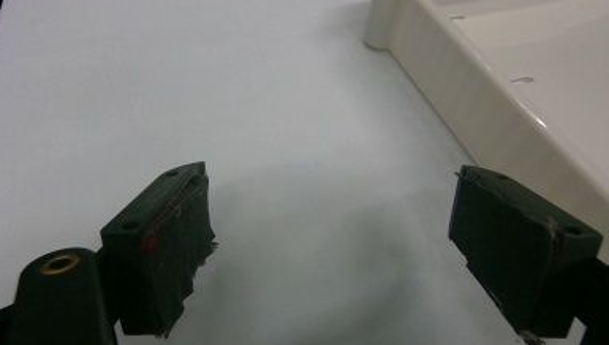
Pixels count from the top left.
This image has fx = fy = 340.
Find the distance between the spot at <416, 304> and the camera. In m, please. 0.112
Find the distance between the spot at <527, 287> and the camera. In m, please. 0.069
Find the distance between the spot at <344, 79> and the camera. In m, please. 0.169
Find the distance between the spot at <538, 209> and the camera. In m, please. 0.070
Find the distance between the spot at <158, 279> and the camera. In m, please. 0.067
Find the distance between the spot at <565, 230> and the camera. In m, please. 0.064
